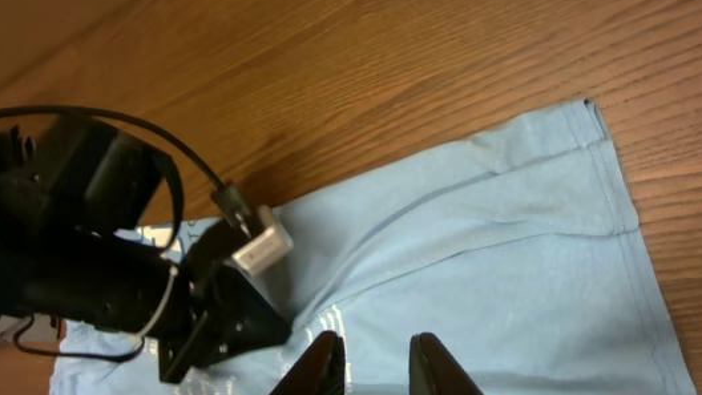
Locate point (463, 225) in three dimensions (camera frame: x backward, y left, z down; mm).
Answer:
(-335, -89, 22)

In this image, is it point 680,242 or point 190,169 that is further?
point 190,169

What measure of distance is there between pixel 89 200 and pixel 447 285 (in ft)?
0.830

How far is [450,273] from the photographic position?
1.108 ft

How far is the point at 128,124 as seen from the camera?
22.30 inches

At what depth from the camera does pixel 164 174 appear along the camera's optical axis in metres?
0.297

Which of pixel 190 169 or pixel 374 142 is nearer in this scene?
pixel 374 142

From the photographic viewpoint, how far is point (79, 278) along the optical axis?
0.270 m

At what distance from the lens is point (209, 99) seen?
49.4cm

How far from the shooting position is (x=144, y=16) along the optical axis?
1.864 feet

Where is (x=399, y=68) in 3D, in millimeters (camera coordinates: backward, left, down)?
(-375, -43, -113)

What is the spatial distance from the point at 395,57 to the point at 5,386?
2.437 ft

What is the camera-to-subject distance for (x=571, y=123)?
11.83 inches

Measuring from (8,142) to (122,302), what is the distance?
445 mm

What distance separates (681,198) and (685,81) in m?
0.077

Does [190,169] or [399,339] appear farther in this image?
[190,169]

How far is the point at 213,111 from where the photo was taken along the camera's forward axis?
489 millimetres

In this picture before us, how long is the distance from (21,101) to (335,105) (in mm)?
602

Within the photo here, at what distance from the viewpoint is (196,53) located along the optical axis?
51.2 cm

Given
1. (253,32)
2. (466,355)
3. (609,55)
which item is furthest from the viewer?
(253,32)

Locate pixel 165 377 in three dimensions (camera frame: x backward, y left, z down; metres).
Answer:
(-0.303, 0.127, 0.124)

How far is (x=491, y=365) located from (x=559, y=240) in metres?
0.106

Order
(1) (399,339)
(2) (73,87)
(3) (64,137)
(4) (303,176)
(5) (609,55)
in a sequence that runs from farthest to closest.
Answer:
(2) (73,87)
(4) (303,176)
(1) (399,339)
(5) (609,55)
(3) (64,137)
